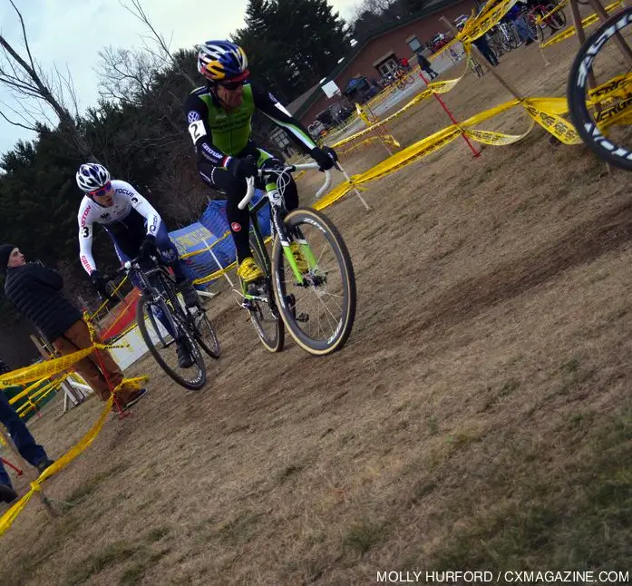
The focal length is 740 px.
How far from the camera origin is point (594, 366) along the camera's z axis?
355cm

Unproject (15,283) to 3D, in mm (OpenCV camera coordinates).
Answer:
(-3780, -120, 9258)

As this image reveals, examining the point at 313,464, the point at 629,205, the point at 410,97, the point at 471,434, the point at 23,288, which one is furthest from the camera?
the point at 410,97

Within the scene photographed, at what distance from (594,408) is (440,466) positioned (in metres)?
0.74

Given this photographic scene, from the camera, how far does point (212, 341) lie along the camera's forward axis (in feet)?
31.4

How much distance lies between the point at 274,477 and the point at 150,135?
5333 cm

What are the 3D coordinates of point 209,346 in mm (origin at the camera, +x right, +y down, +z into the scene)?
(-1371, 691, 9422)

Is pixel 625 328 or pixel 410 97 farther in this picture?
pixel 410 97

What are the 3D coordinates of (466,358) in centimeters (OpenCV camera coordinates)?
(94, 41, 457)

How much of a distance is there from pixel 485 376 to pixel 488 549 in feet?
5.04

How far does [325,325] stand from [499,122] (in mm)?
8258

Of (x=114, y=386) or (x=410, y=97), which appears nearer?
(x=114, y=386)

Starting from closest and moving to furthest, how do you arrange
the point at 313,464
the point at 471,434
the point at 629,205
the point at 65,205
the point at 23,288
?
the point at 471,434, the point at 313,464, the point at 629,205, the point at 23,288, the point at 65,205

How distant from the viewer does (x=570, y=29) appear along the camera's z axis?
1880 cm

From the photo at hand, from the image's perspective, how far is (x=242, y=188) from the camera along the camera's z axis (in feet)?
21.3

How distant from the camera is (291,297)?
253 inches

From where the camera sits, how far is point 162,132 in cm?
5509

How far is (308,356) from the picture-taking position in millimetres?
6957

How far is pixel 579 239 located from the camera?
5.87m

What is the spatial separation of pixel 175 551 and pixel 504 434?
2176 mm

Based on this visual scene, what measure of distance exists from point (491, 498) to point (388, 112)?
36905mm

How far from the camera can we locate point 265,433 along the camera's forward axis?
5.66 m

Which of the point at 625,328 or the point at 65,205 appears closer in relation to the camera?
the point at 625,328
